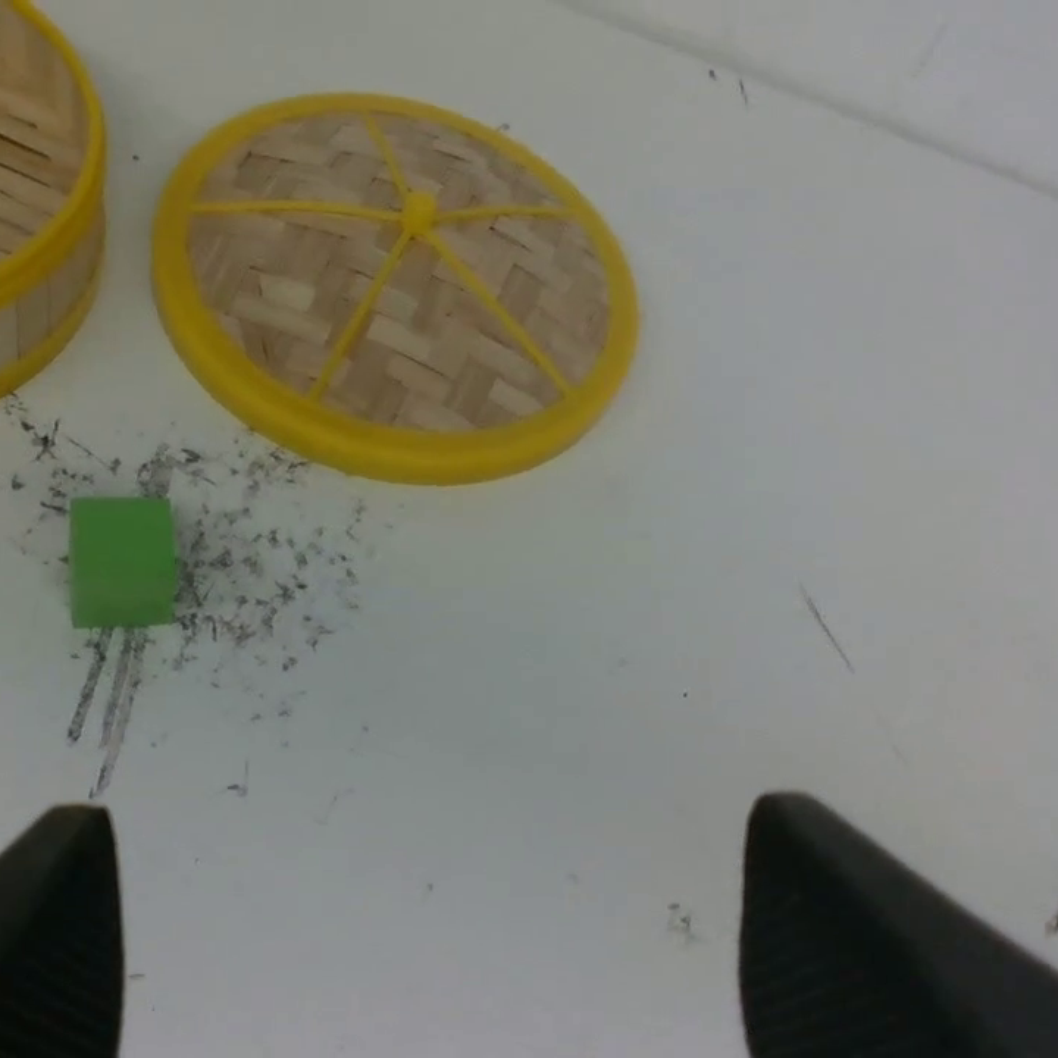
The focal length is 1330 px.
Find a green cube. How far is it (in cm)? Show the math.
Pixel: (119, 526)
Opposite edges: (123, 498), (123, 626)
Span in pixels = 626 − 498 = 128 px
Physical span ≈ 4.6 cm
Depth = focal length × physical span / span in pixels = 1330 × 4.6 / 128 = 47.8 cm
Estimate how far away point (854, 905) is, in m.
0.094
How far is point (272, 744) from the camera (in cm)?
46.9
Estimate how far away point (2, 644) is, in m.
0.469
